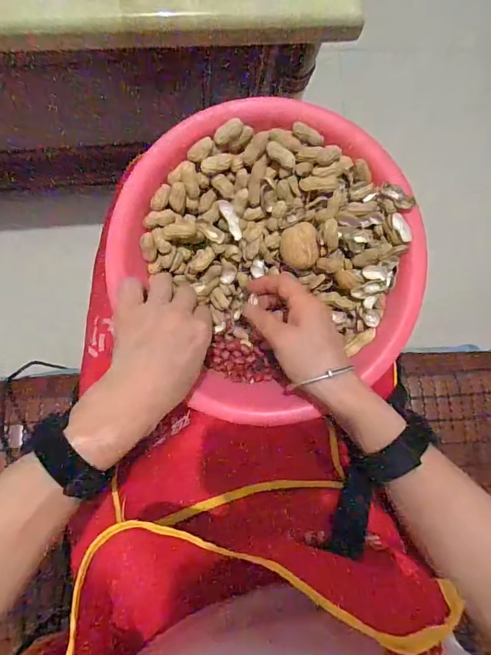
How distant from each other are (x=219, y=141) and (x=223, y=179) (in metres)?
0.031

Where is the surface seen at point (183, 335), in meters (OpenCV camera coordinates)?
(-0.046, 0.006, 0.296)

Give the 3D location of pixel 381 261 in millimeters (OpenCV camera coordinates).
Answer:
(120, -58, 349)

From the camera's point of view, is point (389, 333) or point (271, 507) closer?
point (271, 507)

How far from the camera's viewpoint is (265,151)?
0.338 m

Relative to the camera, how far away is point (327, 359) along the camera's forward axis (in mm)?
309

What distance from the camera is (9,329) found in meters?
0.858

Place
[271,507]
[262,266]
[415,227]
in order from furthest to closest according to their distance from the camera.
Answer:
[262,266]
[415,227]
[271,507]

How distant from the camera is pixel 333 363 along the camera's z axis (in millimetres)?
309

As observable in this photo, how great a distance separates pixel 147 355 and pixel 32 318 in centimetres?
73.7

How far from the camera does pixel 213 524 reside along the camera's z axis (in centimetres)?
29.0

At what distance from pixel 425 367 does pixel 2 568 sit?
18.61 inches

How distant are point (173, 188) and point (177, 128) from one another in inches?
1.85

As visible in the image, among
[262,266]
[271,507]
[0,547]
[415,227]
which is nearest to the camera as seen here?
[0,547]

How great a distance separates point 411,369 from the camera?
1.686 ft

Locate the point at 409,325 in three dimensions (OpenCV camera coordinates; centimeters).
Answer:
(14.4, -0.1, 34.9)

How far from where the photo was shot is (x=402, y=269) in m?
0.352

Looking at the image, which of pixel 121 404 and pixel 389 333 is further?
pixel 389 333

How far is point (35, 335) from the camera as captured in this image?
894 mm

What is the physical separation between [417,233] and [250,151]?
0.159m

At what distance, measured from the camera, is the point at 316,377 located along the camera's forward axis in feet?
1.015

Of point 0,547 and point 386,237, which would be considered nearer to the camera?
point 0,547

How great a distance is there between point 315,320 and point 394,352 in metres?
0.088
